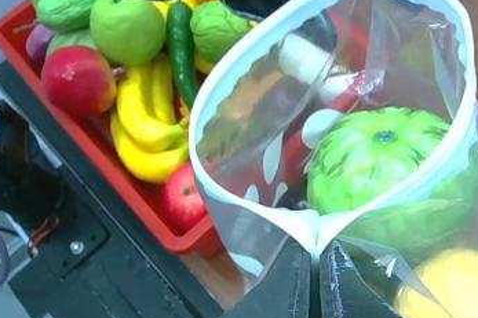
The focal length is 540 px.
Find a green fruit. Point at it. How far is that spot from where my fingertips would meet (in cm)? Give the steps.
Where the fingertips would meet: pixel (315, 245), depth ≈ 14.9 cm
Green fruit: pixel (127, 26), depth ≈ 55.9 cm
Ahead = object depth - fingertip depth = 55.9 - 14.9 = 41.0 cm
Right of the fingertips ≈ -19.9 cm
Down from the fingertips ≈ -17.7 cm
Straight-line distance = √(ahead² + right² + down²) = √(41.0² + (-19.9)² + (-17.7)²) = 48.9 cm
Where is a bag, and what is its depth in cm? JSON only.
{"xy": [335, 123], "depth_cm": 23.7}
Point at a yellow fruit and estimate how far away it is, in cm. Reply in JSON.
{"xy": [154, 168], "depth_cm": 56.3}
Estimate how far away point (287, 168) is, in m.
0.227
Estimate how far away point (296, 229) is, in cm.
13.3
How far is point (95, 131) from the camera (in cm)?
60.8
